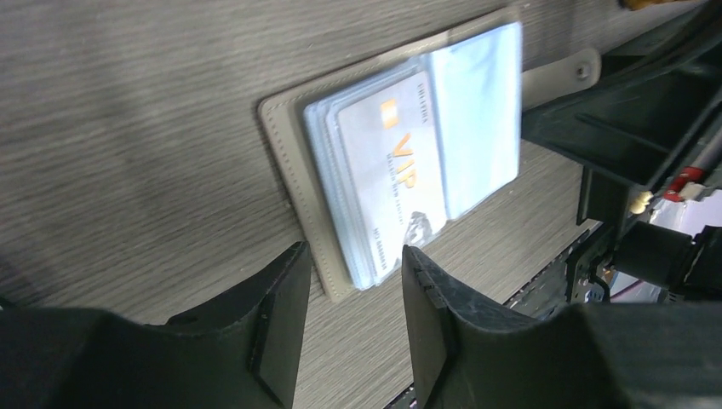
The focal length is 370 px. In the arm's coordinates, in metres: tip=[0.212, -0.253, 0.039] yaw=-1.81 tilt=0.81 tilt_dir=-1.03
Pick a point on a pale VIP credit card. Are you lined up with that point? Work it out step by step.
Pale VIP credit card: pixel (386, 129)
Where the gripper would land if it went straight down: (316, 228)
Gap right in the image ≈ 0.028 m
Gap up in the image ≈ 0.045 m
Image right, in the arm's axes = (cos(yaw), sin(yaw)) = (cos(-1.81), sin(-1.81)) = (-0.237, -0.972)
Image up, in the arm's axes = (-sin(yaw), cos(yaw)) = (0.972, -0.237)
Move = gap right × image right + gap up × image up = 0.028 × (-0.237, -0.972) + 0.045 × (0.972, -0.237) = (0.037, -0.038) m
New position = tip + move = (0.212, -0.253) + (0.037, -0.038) = (0.249, -0.291) m
Length of the move = √(0.037² + (-0.038)²) = 0.053 m
Lined up (within 0.02 m)? 0.053 ≥ 0.02, so no
